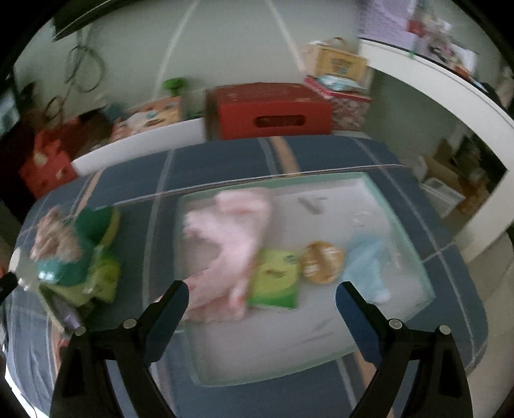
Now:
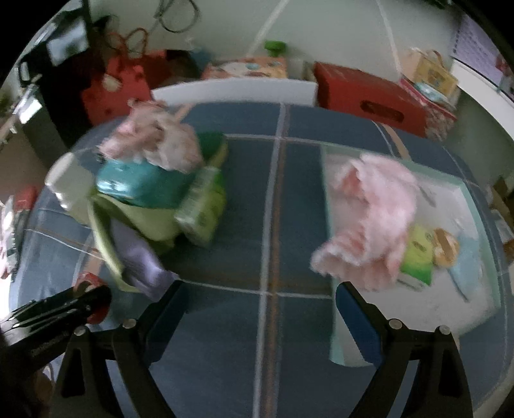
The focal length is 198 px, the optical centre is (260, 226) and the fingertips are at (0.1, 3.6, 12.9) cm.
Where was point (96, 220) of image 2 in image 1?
[44, 298]
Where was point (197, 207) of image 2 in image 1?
[93, 280]
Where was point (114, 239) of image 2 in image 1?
[57, 309]
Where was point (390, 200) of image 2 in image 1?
[226, 241]
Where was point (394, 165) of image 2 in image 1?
[247, 195]
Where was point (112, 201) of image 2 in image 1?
[47, 285]
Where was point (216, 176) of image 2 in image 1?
[102, 253]
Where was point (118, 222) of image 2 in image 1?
[56, 298]
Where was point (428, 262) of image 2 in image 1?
[288, 286]
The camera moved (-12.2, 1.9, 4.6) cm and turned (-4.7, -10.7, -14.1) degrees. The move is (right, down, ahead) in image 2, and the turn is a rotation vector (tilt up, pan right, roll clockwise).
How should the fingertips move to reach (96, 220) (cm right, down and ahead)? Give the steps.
Match in image 1: (44, 298)
Lens distortion: too large to triangulate
Estimated depth: about 12.7 cm
Right of the camera: about -14.1 cm
Down from the camera: about -0.5 cm
From the fingertips = (right, down, depth) - fingertips = (-14.1, -0.5, 12.7) - (0.1, 3.6, 12.9) = (-14.2, -4.1, -0.2) cm
Would closing now pinch that exact spot? no
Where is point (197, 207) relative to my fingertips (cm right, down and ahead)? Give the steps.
Match in image 1: (93, 280)
Lens distortion: too large to triangulate
Estimated depth: about 15.8 cm
Right of the camera: about -5.2 cm
Down from the camera: about -1.6 cm
From the fingertips = (right, down, depth) - fingertips = (-5.2, -1.6, 15.8) - (0.1, 3.6, 12.9) = (-5.3, -5.2, 2.9) cm
Would closing now pinch that exact spot? no
